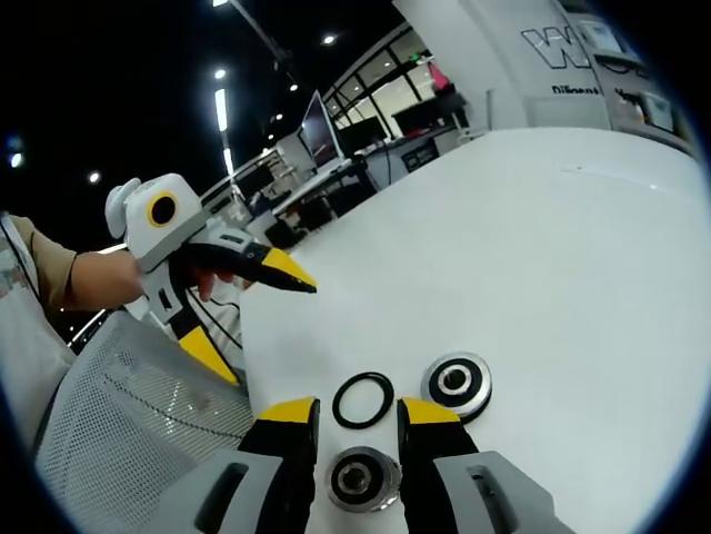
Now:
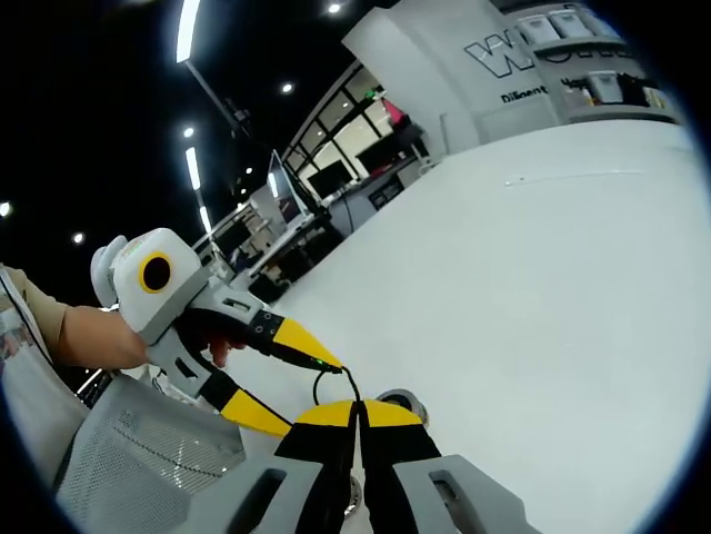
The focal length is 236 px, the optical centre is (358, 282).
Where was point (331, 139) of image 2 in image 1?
[369, 95]
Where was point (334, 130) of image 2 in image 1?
[373, 87]
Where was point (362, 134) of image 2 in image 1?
[401, 95]
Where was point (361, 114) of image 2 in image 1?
[403, 75]
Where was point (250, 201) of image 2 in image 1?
[276, 148]
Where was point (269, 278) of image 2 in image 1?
[287, 225]
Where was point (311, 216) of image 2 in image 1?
[348, 161]
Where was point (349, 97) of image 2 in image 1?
[393, 57]
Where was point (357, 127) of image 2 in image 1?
[396, 88]
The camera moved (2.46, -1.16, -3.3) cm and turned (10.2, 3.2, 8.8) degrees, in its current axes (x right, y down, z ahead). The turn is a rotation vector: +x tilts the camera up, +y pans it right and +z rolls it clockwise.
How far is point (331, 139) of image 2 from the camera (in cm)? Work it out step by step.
In image 1: (369, 95)
Lens distortion: too large to triangulate
Estimated depth: about 320.7 cm
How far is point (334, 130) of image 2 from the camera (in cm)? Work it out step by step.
In image 1: (373, 87)
Lens distortion: too large to triangulate
Estimated depth: about 306.5 cm
